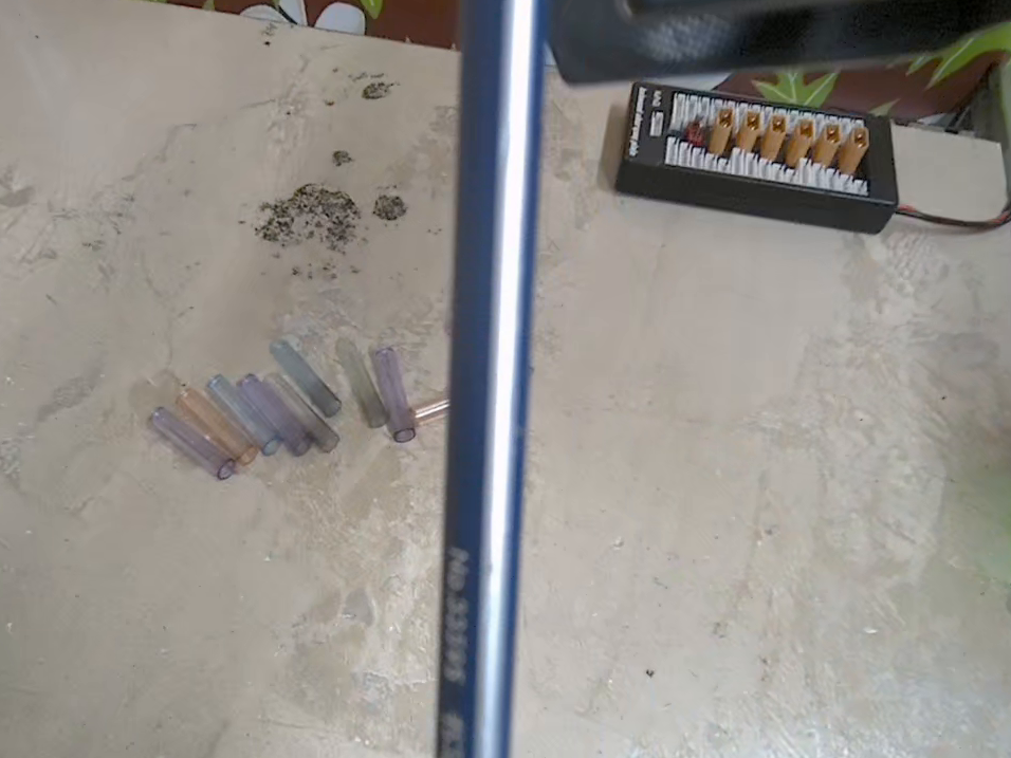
longest dimension the black connector board
(in m) Digits only. Answer: 0.142
What would you say the width of the black connector board is? (in m) Digits only. Answer: 0.062
